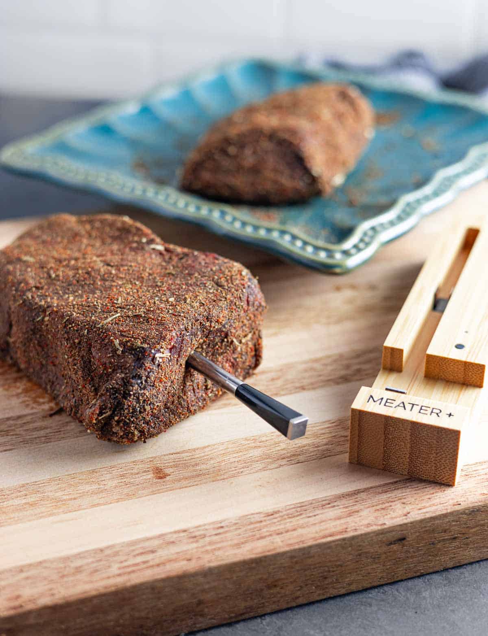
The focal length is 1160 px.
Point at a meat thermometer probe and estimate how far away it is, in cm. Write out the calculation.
Pixel: (253, 398)
Opposite edges: (190, 356), (304, 432)
Apparent size = sqrt((304 - 190)**2 + (432 - 356)**2) = 137 px
Real size ~ 6.0 cm
Depth = focal length * real size / apparent size = 1160 * 6.0 / 137 = 50.8 cm
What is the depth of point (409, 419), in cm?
49.9
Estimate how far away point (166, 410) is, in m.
0.53
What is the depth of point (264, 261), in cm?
68.6
